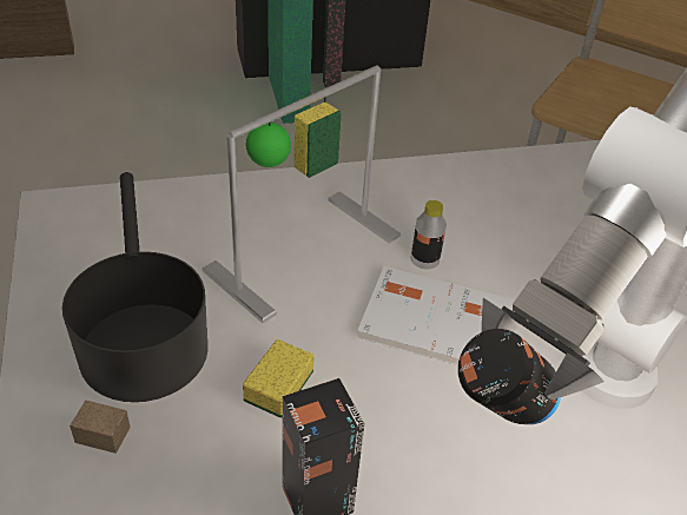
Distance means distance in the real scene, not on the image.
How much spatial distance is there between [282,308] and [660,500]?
625 mm

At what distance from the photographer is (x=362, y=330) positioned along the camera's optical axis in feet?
4.07

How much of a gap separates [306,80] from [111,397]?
6.417 feet

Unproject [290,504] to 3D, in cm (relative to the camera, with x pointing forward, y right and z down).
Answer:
(102.8, -6.9, 32.3)

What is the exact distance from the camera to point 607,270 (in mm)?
720

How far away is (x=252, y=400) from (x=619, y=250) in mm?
603

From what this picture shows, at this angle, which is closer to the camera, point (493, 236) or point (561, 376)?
point (561, 376)

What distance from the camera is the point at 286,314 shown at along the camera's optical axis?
128.1cm

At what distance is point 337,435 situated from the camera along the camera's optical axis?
2.908ft

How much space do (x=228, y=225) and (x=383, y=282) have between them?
0.31 m

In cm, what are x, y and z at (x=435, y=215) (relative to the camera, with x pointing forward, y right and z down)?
(130.7, 15.3, -7.0)

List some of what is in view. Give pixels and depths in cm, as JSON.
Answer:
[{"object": "sponge", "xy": [277, 376], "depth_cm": 113.5}, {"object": "ball", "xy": [269, 145], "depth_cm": 113.3}, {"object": "box", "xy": [321, 453], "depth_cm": 89.6}]

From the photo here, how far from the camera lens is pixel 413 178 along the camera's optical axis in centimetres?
156.8

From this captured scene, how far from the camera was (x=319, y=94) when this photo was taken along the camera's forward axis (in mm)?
1181

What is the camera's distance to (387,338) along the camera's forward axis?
1.23 metres

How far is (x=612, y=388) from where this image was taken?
45.68 inches
